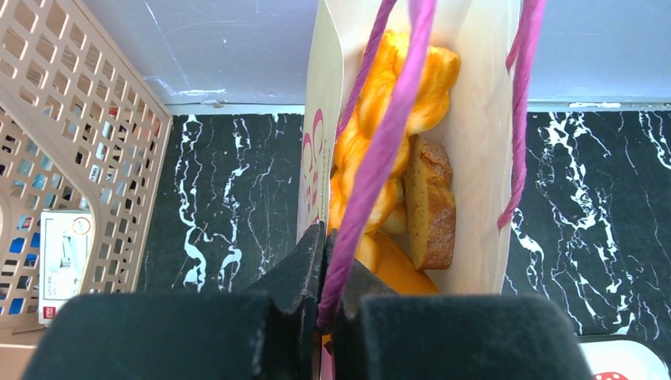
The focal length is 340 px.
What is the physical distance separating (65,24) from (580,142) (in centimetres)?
55.6

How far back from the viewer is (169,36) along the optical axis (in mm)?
347

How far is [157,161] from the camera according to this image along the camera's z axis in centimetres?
39.9

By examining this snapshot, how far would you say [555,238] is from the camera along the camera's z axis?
40.2 centimetres

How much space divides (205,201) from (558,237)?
42.0 centimetres

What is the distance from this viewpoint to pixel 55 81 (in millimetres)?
251

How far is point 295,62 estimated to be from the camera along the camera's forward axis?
385 mm

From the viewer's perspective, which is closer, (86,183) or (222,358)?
(222,358)

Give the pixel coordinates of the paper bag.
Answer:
(487, 119)

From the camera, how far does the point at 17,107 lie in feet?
0.696

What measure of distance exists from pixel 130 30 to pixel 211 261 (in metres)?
0.251

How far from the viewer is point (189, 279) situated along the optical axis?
0.375 metres

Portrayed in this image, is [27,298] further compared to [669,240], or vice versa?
[669,240]

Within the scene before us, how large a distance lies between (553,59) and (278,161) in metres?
0.341

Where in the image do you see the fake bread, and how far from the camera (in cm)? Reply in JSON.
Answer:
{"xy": [435, 79], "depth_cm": 19.2}

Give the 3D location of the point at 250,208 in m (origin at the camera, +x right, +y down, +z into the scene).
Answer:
(-0.092, 0.018, 0.399)

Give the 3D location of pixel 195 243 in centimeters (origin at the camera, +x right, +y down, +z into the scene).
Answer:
(-15.2, 5.7, 38.5)

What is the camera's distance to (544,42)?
1.190 feet

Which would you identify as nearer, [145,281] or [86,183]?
[86,183]
